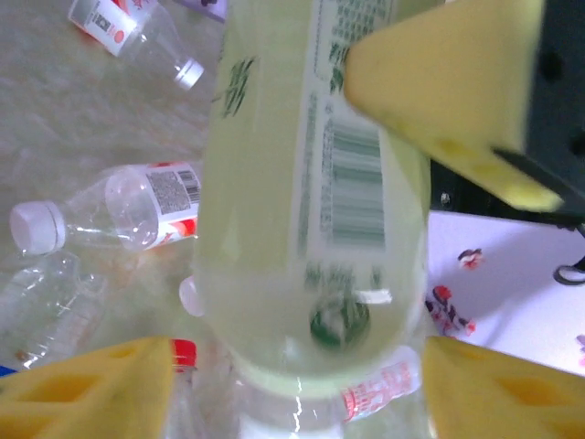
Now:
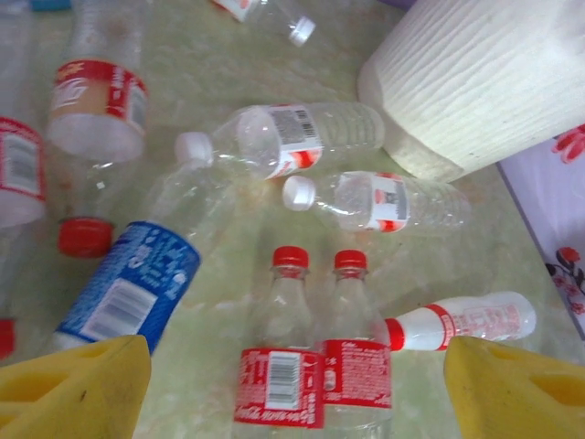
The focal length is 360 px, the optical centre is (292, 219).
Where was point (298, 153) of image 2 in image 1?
[181, 222]
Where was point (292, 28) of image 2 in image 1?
[178, 70]
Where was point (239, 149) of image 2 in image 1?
[104, 221]
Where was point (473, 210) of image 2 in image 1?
hidden
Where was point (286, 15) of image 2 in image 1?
[170, 54]
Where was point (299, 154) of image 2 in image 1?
[183, 223]
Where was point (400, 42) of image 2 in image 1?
hidden
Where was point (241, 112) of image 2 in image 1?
[109, 175]
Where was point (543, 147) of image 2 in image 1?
hidden
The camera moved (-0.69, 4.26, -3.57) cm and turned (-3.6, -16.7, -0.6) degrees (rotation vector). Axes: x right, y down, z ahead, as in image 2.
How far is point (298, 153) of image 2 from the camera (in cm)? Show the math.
Match in image 1: (181, 222)
Lens distortion: small
Without the rotation = (181, 222) rotated by (3.6, 16.7, 0.6) degrees = (289, 199)
Parallax in y = 199 - 153 = 46 px
Pixels from centre = 199 - 219 = -20 px
Depth = (focal length · move down - pixels from centre · move ahead) / parallax = (360 · 4.26 - (-20) · (-3.57)) / 46 = (1533.6 - 71.4) / 46 = 1462.2 / 46 = 31.8 cm
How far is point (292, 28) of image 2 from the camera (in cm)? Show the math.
Match in image 1: (178, 70)
Lens distortion: small
Without the rotation = (178, 70) rotated by (3.6, 16.7, 0.6) degrees = (287, 50)
Parallax in y = 50 - 28 = 22 px
Pixels from centre = 50 - 219 = -169 px
Depth = (focal length · move down - pixels from centre · move ahead) / parallax = (360 · 4.26 - (-169) · (-3.57)) / 22 = (1533.6 - 603.33) / 22 = 930.27 / 22 = 42.3 cm
